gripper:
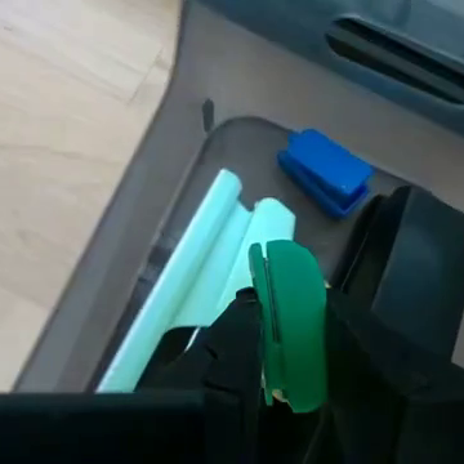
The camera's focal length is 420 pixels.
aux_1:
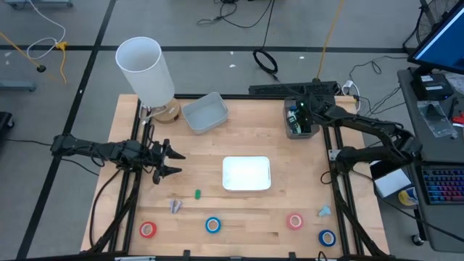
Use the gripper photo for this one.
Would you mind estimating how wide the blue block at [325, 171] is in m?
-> 0.024 metres
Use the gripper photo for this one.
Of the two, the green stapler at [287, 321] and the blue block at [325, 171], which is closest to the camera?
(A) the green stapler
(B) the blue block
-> A
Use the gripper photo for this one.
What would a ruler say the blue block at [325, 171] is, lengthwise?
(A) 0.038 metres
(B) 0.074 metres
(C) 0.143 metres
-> A
